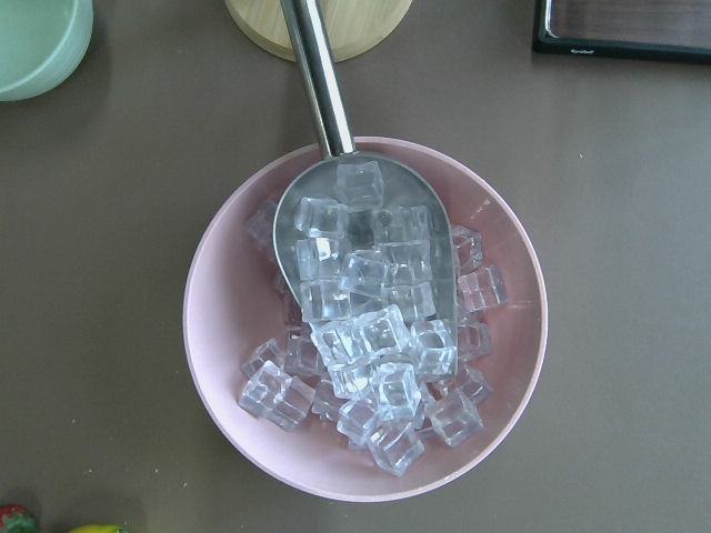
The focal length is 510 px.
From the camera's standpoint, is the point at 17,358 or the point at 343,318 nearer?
the point at 343,318

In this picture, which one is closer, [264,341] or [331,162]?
[331,162]

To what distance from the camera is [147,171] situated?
38.8cm

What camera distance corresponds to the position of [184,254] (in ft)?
1.26

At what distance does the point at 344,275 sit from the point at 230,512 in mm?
213

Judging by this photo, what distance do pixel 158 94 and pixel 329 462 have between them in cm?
29.3

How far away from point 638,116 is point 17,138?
465 mm

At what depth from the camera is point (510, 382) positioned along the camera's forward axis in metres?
0.29

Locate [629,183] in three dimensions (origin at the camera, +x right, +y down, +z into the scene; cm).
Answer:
(19.6, -5.8, 36.8)

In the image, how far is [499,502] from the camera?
0.37m

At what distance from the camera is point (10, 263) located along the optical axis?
391mm

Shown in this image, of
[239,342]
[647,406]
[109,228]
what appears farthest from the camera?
[109,228]

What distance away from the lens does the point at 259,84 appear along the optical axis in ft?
1.26

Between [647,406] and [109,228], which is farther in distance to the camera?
[109,228]

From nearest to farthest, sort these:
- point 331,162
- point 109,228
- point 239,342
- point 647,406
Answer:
point 331,162 < point 239,342 < point 647,406 < point 109,228

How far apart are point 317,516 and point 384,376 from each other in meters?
0.15

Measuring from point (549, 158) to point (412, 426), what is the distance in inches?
8.49

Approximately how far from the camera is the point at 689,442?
36.1 centimetres

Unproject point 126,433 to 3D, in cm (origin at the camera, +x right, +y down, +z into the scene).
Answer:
(-17.2, 12.6, 38.2)

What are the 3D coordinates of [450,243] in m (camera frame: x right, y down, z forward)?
(0.050, -0.011, 0.274)

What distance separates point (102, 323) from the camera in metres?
0.39

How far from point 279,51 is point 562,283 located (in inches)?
10.53

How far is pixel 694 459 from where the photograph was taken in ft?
1.18
